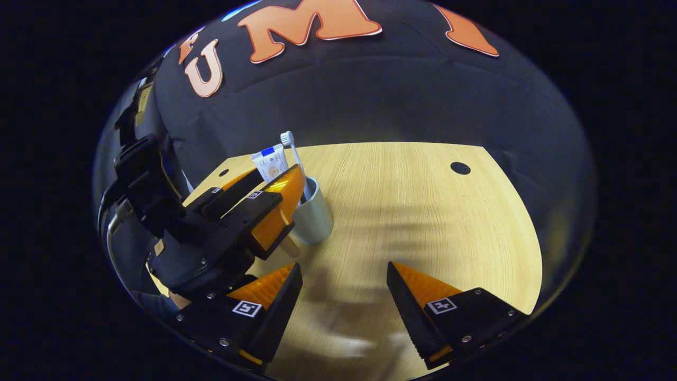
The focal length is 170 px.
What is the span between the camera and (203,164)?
0.660 m

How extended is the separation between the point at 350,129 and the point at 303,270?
0.424 meters

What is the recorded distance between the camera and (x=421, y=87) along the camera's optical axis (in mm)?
290

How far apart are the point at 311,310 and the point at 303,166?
0.404 m

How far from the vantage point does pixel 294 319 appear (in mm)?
171

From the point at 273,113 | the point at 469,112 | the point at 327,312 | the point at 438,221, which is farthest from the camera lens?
the point at 273,113

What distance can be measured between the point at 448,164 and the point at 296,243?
39.4 centimetres

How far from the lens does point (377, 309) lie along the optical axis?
16.9 centimetres

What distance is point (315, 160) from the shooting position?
1.582 ft

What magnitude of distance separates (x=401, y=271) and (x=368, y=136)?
0.437 metres

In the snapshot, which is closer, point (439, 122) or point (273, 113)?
point (439, 122)

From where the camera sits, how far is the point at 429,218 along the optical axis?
258mm

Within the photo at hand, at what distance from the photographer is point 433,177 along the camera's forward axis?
331 mm

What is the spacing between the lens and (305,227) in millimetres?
245

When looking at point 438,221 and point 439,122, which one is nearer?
point 438,221

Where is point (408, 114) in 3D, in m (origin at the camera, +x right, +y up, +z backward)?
(0.179, 0.238, -0.367)

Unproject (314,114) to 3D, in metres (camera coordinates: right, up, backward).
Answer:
(-0.071, 0.265, -0.435)
